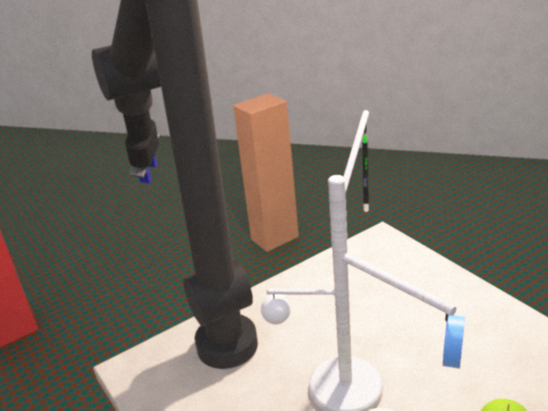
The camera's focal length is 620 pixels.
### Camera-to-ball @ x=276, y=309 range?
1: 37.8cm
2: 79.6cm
2

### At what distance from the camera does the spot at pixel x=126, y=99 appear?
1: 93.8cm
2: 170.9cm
1

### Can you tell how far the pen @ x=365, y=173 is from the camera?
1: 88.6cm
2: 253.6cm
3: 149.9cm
1

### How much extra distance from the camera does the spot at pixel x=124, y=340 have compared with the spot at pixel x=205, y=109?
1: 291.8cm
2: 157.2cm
2

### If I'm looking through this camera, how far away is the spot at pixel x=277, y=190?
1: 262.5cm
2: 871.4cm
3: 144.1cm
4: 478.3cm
1

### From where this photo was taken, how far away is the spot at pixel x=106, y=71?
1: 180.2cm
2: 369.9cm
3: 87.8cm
3

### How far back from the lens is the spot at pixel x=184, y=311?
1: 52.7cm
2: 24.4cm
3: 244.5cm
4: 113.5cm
3

